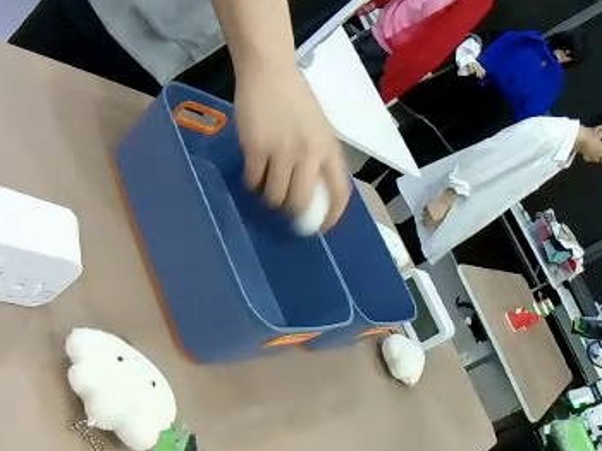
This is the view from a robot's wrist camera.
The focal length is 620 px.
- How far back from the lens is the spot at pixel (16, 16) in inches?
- 76.0 inches
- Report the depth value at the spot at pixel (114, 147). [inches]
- 25.3 inches
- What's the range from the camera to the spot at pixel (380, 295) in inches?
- 34.6 inches
